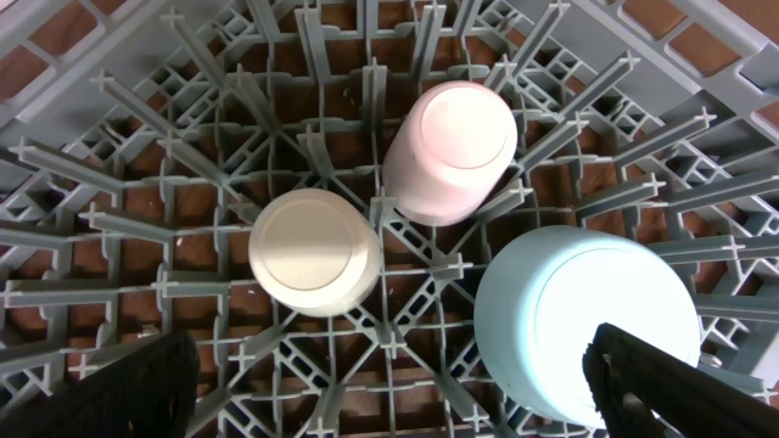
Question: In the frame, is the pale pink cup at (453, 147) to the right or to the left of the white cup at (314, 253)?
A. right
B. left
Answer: A

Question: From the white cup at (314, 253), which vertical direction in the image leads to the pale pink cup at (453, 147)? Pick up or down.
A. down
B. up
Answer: B

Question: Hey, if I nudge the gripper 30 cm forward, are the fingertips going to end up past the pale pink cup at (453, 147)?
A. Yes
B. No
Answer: A

